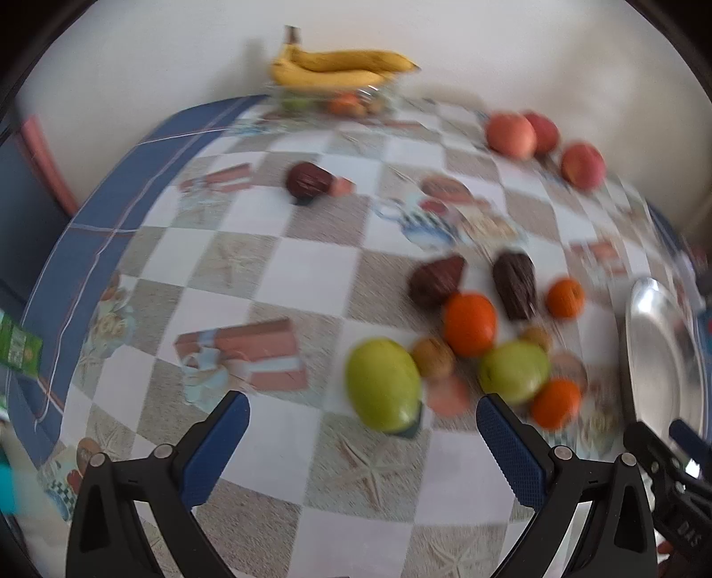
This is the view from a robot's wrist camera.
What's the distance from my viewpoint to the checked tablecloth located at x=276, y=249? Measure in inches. approximately 8.1 inches
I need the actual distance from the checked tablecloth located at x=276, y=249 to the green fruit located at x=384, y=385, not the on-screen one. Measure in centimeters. approximately 13.9 centimeters
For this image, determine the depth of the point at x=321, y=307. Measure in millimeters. approximately 183 millimeters
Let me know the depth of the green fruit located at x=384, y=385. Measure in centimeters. approximately 12.5 centimeters
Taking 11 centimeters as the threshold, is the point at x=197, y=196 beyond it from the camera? yes
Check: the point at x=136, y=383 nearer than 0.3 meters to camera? yes
